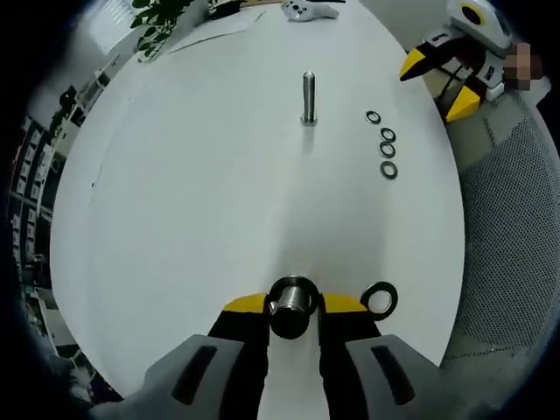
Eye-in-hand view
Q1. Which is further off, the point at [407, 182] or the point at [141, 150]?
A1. The point at [141, 150].

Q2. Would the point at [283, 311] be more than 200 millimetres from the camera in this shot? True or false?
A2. False.

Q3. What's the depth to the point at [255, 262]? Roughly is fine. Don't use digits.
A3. One hundred fifty-one millimetres.

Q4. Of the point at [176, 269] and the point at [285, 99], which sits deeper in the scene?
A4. The point at [285, 99].

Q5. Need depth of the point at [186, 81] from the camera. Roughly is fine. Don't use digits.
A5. Two hundred twenty-four millimetres.

